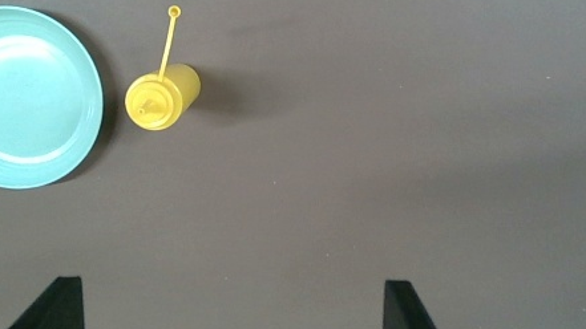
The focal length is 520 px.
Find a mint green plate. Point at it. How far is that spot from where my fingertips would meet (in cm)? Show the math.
Where the fingertips would meet: at (237, 291), depth: about 16.4 cm
Mint green plate: at (9, 81), depth: about 56.4 cm
Ahead = object depth - fingertip depth = 56.4 - 16.4 = 40.0 cm
Right of the fingertips: about -27.8 cm
Down from the fingertips: about -8.5 cm
Straight-line distance = sqrt(ahead^2 + right^2 + down^2) = sqrt(40.0^2 + (-27.8)^2 + (-8.5)^2) = 49.4 cm
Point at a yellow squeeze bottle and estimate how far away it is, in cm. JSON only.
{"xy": [157, 98], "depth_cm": 41.8}
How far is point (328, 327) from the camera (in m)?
0.611
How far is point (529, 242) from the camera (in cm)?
59.2
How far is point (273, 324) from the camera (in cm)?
61.2
